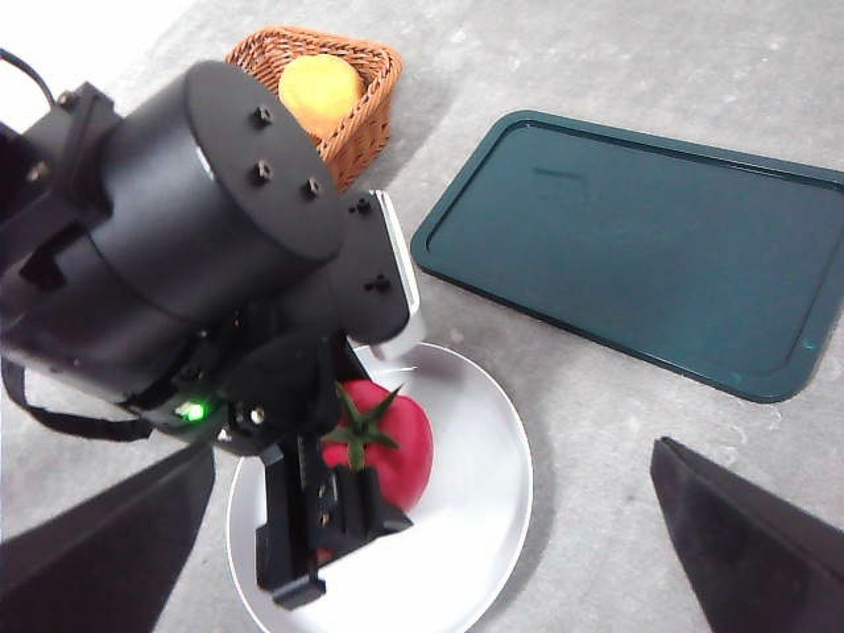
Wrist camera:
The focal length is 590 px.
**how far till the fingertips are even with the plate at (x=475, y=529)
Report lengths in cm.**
It's 15.5 centimeters.

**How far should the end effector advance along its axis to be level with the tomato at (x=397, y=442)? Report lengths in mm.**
Something like 128 millimeters.

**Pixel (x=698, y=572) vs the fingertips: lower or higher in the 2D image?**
In the 2D image, pixel (x=698, y=572) appears lower than the fingertips.

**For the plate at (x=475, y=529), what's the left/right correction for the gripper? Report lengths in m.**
Best guess: 0.023 meters to the right.

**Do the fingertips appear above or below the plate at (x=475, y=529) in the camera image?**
In the camera image, the fingertips are above the plate at (x=475, y=529).

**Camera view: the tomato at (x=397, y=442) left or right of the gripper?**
Left for the tomato at (x=397, y=442).

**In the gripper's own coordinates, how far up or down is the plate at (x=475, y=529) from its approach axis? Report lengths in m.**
The up/down move of the end effector in its own frame that lines it up with the plate at (x=475, y=529) is 0.154 meters down.

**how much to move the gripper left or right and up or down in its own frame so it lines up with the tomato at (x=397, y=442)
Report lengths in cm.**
Go 1.7 centimeters to the left and 8.1 centimeters down.

